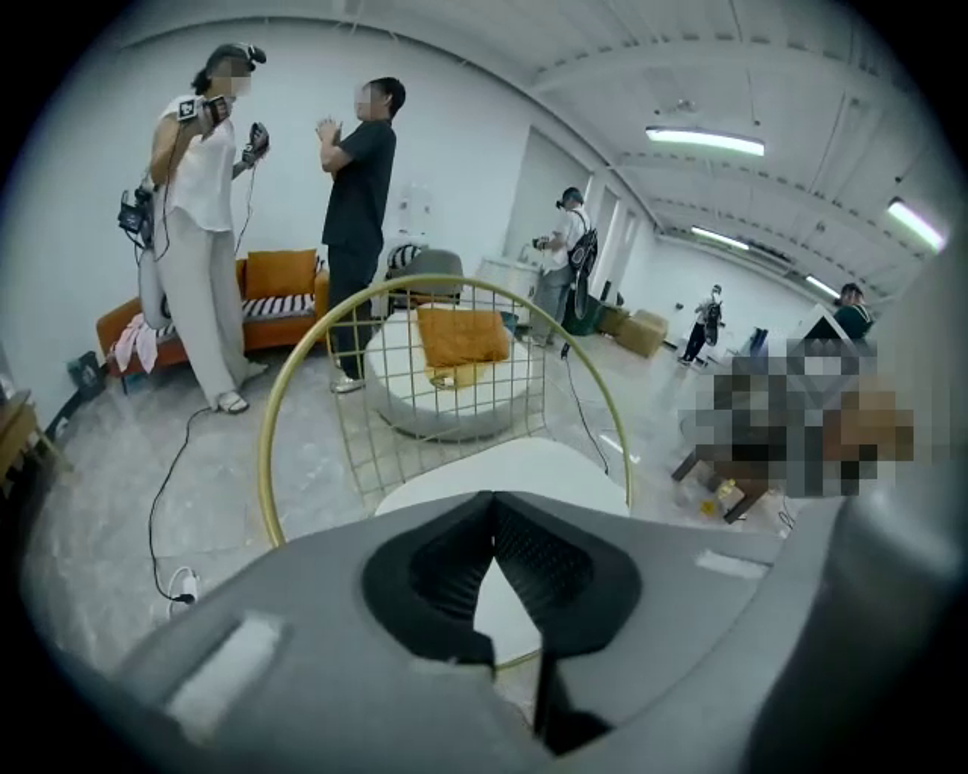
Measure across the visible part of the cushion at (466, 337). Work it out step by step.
Physical size ≈ 51.4 cm
Endpoints: (421, 337), (507, 337)
Size in the image = 507 - 421 = 86 px
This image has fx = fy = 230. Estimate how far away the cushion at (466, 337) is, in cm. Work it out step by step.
Distance = focal length * physical size / size in the image = 230 * 51.4 / 86 = 137.5 cm
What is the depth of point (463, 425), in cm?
101.8
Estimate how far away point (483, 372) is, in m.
1.20
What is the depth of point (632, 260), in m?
4.17
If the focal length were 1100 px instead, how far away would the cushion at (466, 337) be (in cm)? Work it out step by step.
Distance = focal length * physical size / size in the image = 1100 * 51.4 / 86 = 657.4 cm
